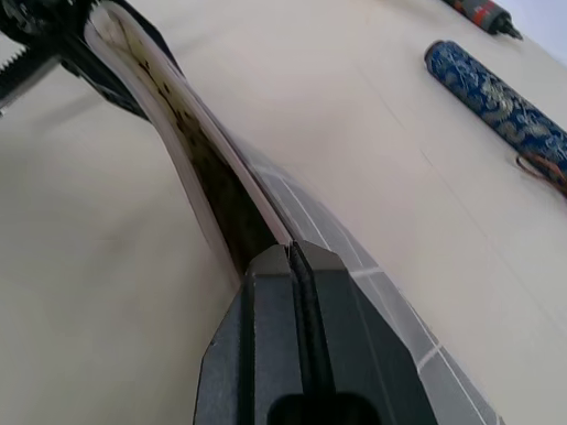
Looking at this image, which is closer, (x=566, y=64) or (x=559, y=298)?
(x=559, y=298)

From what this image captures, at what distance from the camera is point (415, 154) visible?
1.132 ft

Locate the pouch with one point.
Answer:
[366, 278]

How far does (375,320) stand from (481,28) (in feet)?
2.228

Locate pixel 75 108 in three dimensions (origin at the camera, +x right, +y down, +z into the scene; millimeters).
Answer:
(-131, -65, 269)

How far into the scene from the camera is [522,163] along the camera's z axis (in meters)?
0.385

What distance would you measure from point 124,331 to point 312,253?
129 millimetres

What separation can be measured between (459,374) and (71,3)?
244 millimetres

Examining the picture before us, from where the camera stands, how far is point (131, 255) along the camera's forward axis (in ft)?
0.676

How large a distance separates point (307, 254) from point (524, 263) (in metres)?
0.256

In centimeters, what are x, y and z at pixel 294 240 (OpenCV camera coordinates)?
(0.2, 0.6, 10.0)

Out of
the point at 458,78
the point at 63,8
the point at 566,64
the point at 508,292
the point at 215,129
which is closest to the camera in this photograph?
the point at 215,129

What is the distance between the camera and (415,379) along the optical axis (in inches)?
2.44

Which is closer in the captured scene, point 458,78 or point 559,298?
point 559,298

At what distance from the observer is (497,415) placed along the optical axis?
19.8cm

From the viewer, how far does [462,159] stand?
361 millimetres

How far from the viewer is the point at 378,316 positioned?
0.069 meters

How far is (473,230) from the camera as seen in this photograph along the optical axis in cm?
29.7
